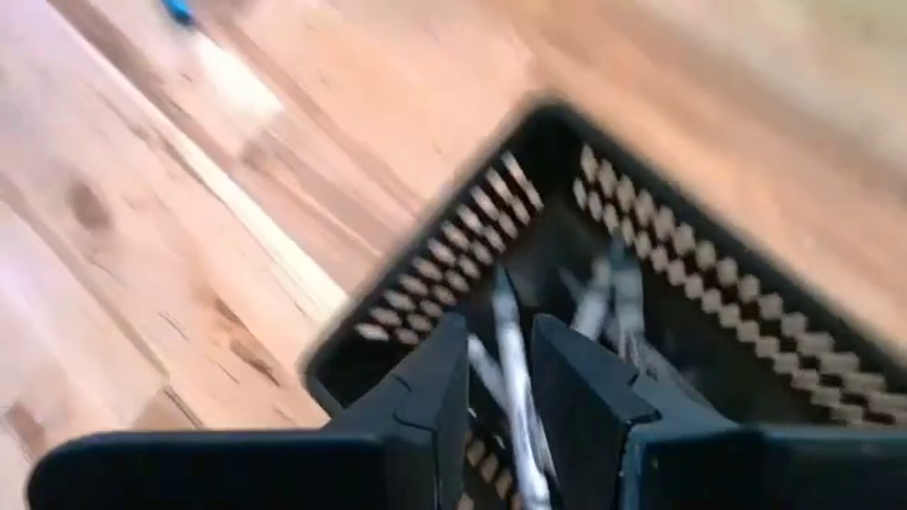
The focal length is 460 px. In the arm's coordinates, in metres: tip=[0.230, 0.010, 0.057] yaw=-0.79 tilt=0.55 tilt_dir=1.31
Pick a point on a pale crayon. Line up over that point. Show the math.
Pale crayon: pixel (513, 383)
Going straight down, the gripper lands at: (544, 322)
Error right in the picture ≈ -0.008 m
Error up in the picture ≈ -0.020 m
Picture right, in the arm's axes = (cos(yaw), sin(yaw)) = (cos(-0.79), sin(-0.79)) = (0.704, -0.710)
Picture up, in the arm's axes = (-sin(yaw), cos(yaw)) = (0.710, 0.704)
Move = error right · picture right + error up · picture up = -0.008 · (0.704, -0.710) + (-0.020) · (0.710, 0.704) = (-0.020, -0.008) m
Goal = tip + move = (0.230, 0.010) + (-0.020, -0.008) = (0.210, 0.002) m
Length of the move = √((-0.020)² + (-0.008)²) = 0.022 m
Lined up before the move (within 0.02 m)? 0.022 ≥ 0.02, so no
